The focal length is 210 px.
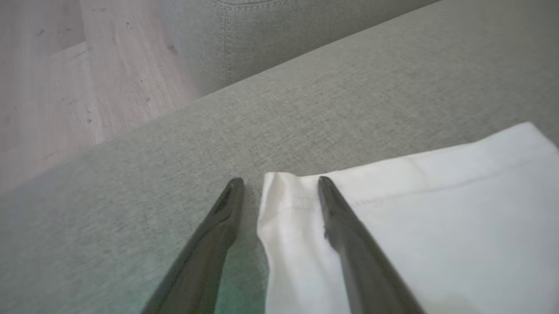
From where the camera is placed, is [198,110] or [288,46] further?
[288,46]

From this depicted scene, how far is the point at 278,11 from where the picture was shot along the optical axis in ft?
0.75

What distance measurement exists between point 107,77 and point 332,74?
697mm

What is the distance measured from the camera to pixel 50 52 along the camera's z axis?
2.086 ft

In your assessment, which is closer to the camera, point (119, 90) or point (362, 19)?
point (362, 19)

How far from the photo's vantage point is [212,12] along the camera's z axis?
22.7 centimetres

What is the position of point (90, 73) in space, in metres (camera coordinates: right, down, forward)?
(-0.556, -0.275, 0.602)

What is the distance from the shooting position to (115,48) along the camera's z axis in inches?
25.03

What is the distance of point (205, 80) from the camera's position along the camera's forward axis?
0.30 meters

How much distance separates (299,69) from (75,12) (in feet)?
3.29

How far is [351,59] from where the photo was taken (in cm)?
19.9

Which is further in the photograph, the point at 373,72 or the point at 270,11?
the point at 270,11

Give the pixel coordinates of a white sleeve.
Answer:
(436, 226)

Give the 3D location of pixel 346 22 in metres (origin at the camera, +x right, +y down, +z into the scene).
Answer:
(0.084, -0.181, 0.263)

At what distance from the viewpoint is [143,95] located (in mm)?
572

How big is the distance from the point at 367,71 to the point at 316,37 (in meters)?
0.11

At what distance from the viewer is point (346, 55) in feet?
0.65

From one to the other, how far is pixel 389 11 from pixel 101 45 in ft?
2.66
